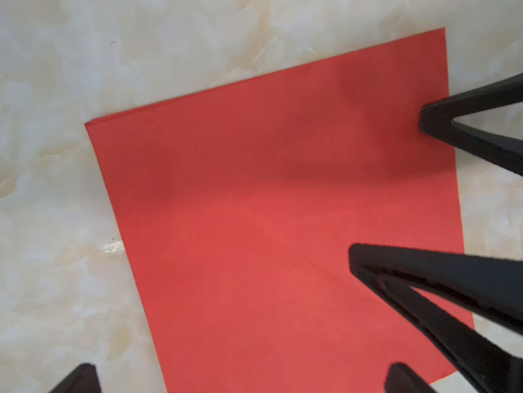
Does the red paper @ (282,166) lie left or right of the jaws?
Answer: Right.
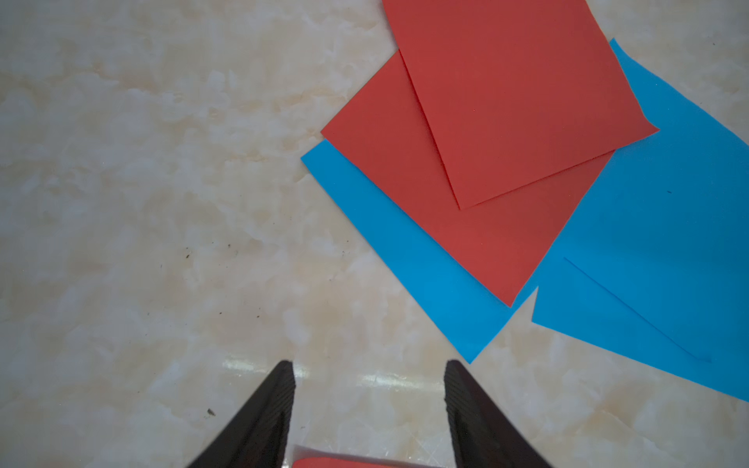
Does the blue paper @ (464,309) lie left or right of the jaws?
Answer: Right.
